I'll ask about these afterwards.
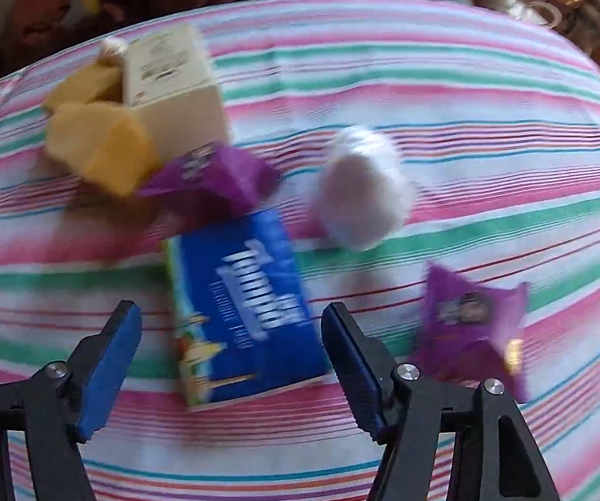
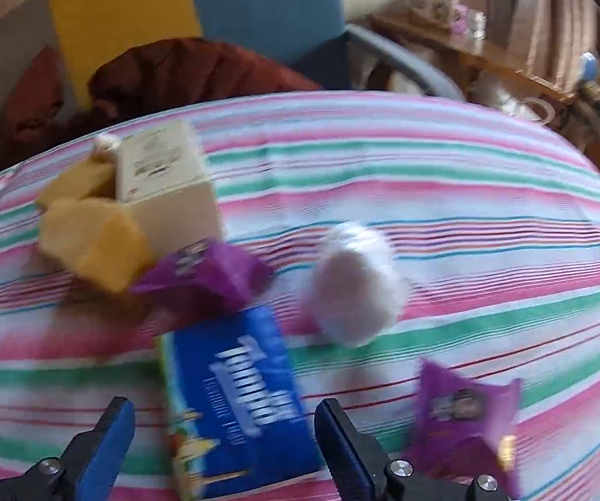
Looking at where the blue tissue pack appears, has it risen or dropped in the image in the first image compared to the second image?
risen
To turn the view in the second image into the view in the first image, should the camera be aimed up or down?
down
